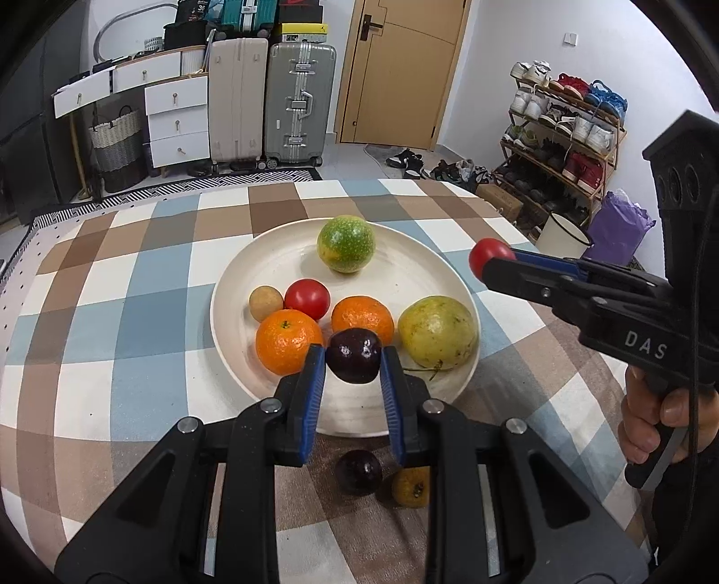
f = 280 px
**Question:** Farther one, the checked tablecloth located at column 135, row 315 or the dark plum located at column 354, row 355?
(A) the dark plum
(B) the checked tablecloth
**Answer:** (B) the checked tablecloth

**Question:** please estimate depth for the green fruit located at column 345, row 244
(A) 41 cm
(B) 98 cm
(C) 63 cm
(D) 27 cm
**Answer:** (D) 27 cm

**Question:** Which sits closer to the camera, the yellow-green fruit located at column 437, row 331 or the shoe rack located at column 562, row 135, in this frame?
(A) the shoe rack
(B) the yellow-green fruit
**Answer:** (B) the yellow-green fruit

